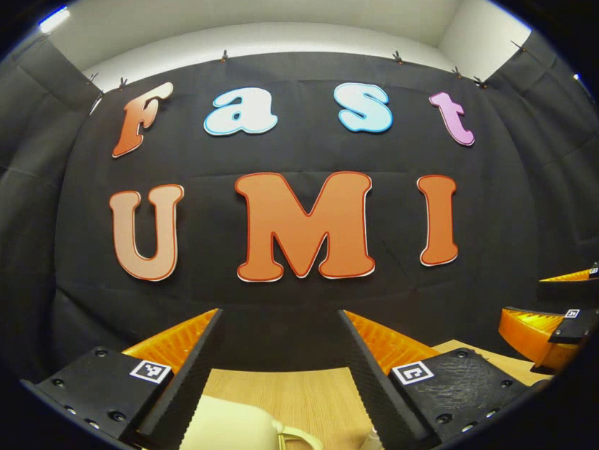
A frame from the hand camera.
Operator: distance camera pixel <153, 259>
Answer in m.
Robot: 0.598 metres
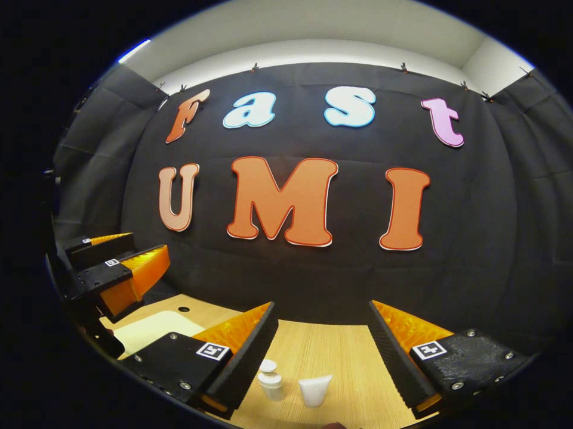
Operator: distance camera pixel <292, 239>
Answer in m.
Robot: 0.589 metres
